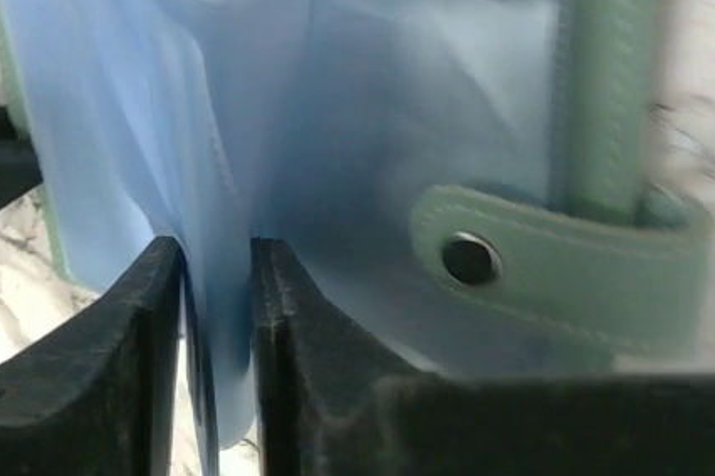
Q: Measured only along the gripper's pointing direction, how far away from the fingertips is the wallet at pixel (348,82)? Answer in centimetres. Answer in JSON.
A: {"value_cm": 1.3}
Q: left or right of the jaws: the wallet
Answer in JSON.
A: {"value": "right"}
